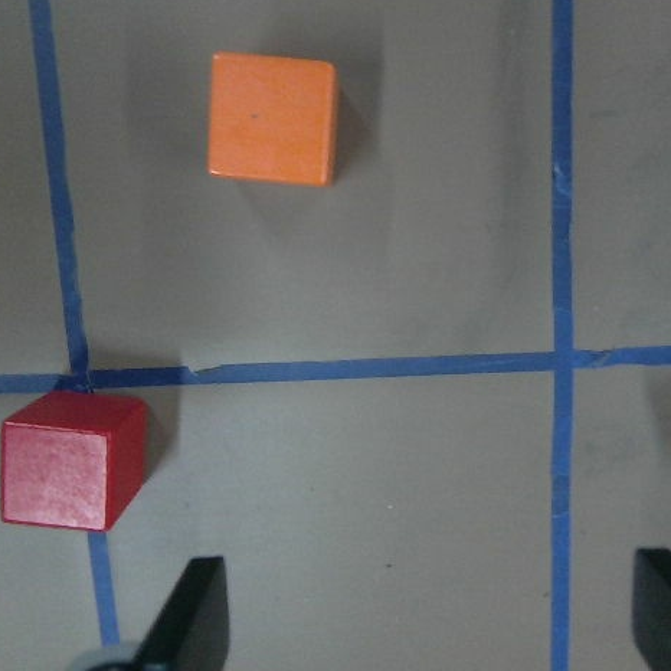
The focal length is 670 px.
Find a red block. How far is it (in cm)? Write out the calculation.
Location: (74, 448)
Edge pixels: (2, 459), (145, 463)
Apparent span = √((145 − 2)² + (463 − 459)²) = 143 px
True span ≈ 6.5 cm
Distance = focal length × true span ÷ apparent span = 670 × 6.5 ÷ 143 = 30.5 cm
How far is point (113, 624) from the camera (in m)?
0.362
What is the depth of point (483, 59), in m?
0.315
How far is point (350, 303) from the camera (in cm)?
33.4
